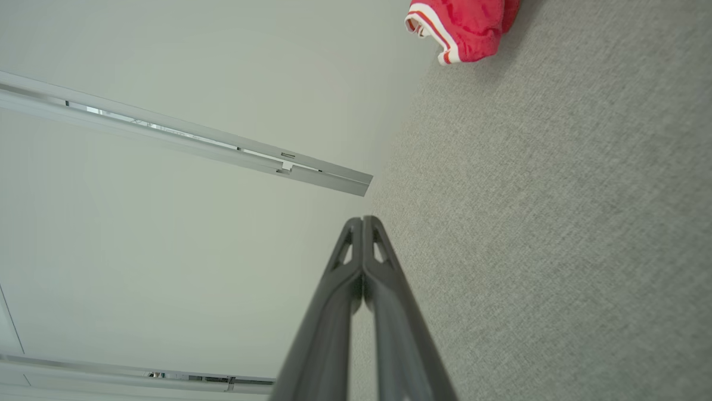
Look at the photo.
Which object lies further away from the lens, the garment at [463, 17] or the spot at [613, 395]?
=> garment at [463, 17]
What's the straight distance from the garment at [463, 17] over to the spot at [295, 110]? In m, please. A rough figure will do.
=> 0.55
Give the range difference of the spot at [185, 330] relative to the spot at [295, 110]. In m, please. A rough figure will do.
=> 0.29
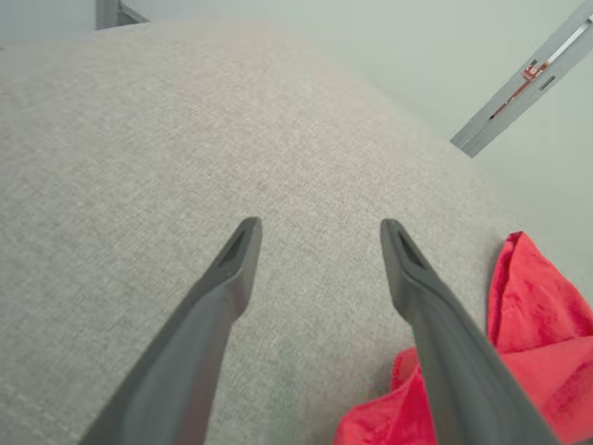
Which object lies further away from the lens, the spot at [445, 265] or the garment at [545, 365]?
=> spot at [445, 265]
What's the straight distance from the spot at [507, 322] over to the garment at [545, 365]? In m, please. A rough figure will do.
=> 0.04
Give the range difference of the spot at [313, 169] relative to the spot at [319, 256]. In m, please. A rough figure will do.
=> 0.04
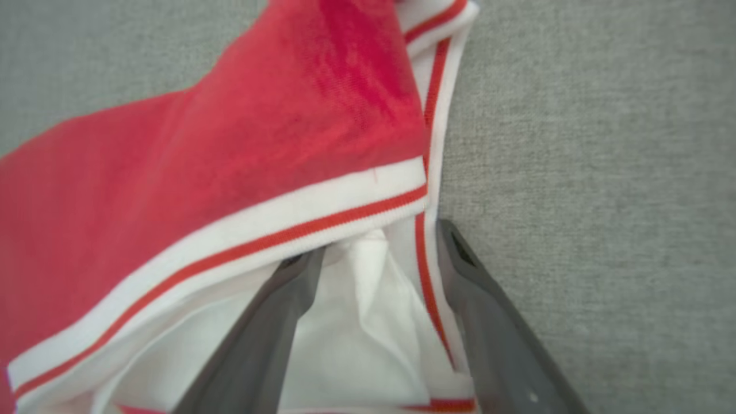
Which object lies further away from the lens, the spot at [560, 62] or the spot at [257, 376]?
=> spot at [560, 62]
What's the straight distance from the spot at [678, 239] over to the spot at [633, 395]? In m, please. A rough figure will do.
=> 0.05
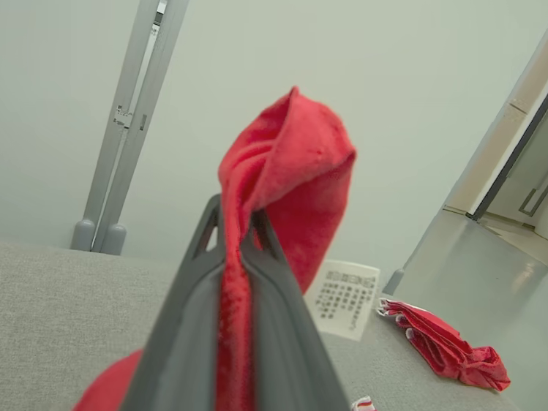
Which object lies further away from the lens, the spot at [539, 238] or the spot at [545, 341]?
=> spot at [539, 238]
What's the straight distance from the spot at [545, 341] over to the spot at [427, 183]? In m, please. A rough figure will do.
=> 1.73
